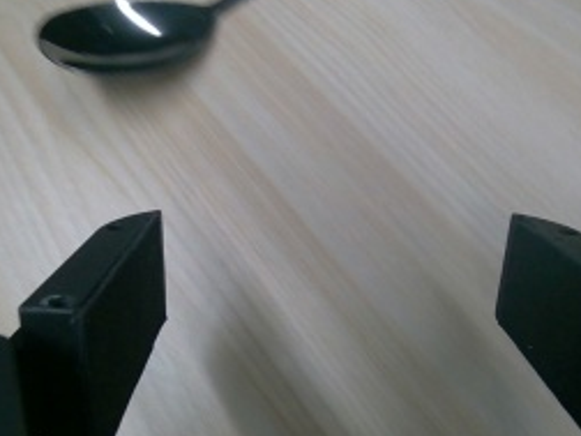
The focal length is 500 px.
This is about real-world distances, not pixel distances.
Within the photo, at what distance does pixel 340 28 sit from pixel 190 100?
0.050 metres

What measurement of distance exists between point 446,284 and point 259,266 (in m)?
0.045

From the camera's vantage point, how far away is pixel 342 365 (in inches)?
4.57

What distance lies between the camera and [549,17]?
14.3 cm

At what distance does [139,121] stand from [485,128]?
96 mm

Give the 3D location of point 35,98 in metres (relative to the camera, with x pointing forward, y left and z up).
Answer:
(0.151, 0.078, 0.037)

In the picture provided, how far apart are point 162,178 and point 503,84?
9.7 centimetres

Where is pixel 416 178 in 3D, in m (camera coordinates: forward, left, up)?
(0.130, -0.032, 0.010)

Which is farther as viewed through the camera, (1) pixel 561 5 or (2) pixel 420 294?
(1) pixel 561 5

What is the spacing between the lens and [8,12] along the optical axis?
16.5 centimetres

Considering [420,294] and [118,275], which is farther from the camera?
[420,294]

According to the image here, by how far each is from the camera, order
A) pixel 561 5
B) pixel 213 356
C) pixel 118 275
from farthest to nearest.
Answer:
pixel 561 5
pixel 213 356
pixel 118 275

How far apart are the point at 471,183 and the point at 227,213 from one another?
63 mm

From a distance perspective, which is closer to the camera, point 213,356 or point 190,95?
point 213,356

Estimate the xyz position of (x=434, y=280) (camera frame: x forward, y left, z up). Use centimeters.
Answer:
(12.1, -3.4, -1.5)

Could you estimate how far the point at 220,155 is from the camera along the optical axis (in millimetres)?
138

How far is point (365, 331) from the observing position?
0.118 metres

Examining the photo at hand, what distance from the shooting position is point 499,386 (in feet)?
0.365

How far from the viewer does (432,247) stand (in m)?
0.123

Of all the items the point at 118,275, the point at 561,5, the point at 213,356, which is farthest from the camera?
the point at 561,5

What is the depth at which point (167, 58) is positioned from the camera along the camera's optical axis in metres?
0.140

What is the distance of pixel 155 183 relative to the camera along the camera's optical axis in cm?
13.7
